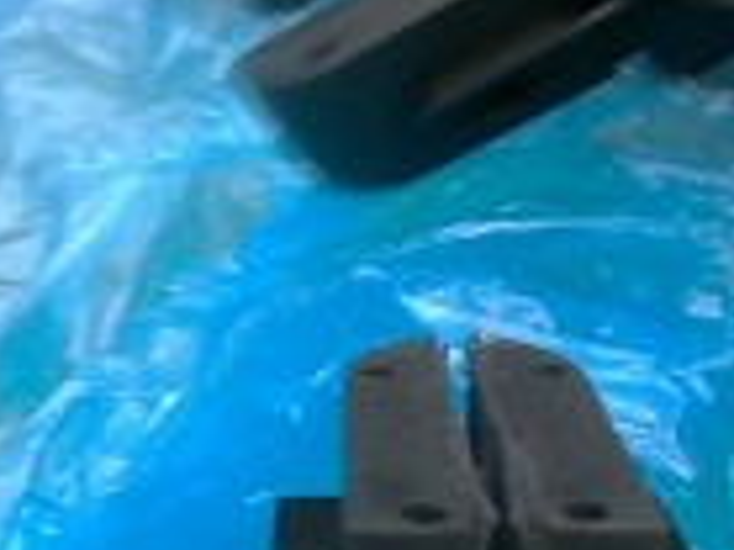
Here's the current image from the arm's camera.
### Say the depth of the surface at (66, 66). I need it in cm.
Approximately 19.1 cm.

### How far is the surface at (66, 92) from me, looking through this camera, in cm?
Approximately 18.9 cm.

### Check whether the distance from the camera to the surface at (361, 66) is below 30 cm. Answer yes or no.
Yes.

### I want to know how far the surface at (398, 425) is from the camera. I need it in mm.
Approximately 93 mm.

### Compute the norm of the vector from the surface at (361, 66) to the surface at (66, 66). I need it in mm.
Approximately 82 mm.

